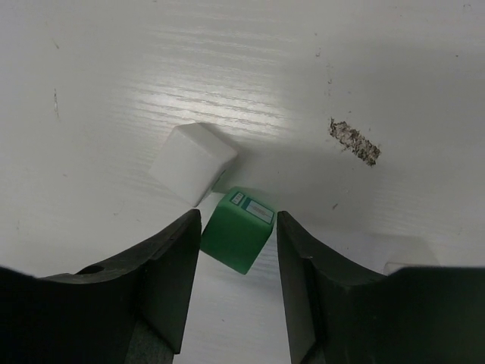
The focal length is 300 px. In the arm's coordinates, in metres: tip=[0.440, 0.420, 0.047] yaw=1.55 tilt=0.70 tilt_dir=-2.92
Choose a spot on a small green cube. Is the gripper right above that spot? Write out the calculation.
Small green cube: pixel (238, 230)
Going straight down, the gripper lands at: (237, 218)
Gap right in the picture ≈ 0.002 m
Gap up in the picture ≈ -0.005 m
Picture right, in the arm's axes = (cos(yaw), sin(yaw)) = (cos(1.55), sin(1.55)) = (0.021, 1.000)
Picture up, in the arm's axes = (-sin(yaw), cos(yaw)) = (-1.000, 0.021)
Move = gap right × picture right + gap up × picture up = 0.002 × (0.021, 1.000) + (-0.005) × (-1.000, 0.021) = (0.005, 0.002) m
New position = tip + move = (0.440, 0.420) + (0.005, 0.002) = (0.445, 0.422) m
Distance to move = √(0.005² + 0.002²) = 0.005 m
Lined up (within 0.02 m)? 0.005 < 0.02, so yes
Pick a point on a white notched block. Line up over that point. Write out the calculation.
White notched block: pixel (192, 159)
Going straight down, the gripper lands at: (237, 218)
Gap right in the picture ≈ -0.020 m
Gap up in the picture ≈ 0.030 m
Picture right, in the arm's axes = (cos(yaw), sin(yaw)) = (cos(1.55), sin(1.55)) = (0.021, 1.000)
Picture up, in the arm's axes = (-sin(yaw), cos(yaw)) = (-1.000, 0.021)
Move = gap right × picture right + gap up × picture up = -0.020 × (0.021, 1.000) + 0.030 × (-1.000, 0.021) = (-0.030, -0.019) m
New position = tip + move = (0.440, 0.420) + (-0.030, -0.019) = (0.410, 0.401) m
Distance to move = √((-0.030)² + (-0.019)²) = 0.036 m
Lined up already (within 0.02 m)? 0.036 ≥ 0.02, so no
